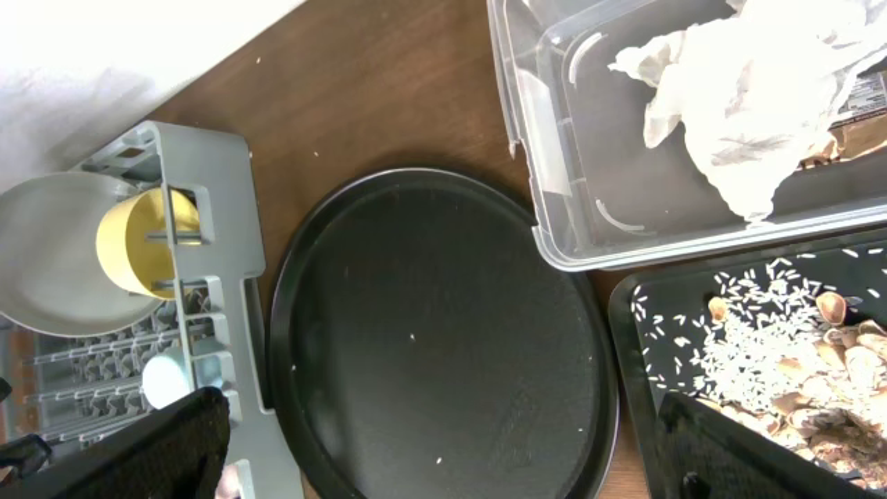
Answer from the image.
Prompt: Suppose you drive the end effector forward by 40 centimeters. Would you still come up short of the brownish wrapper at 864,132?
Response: No

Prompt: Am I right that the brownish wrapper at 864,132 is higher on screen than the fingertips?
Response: Yes

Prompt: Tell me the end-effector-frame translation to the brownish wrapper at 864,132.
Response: Right: 231 millimeters, then up: 27 millimeters, then forward: 179 millimeters

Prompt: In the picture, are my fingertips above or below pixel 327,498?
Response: Above

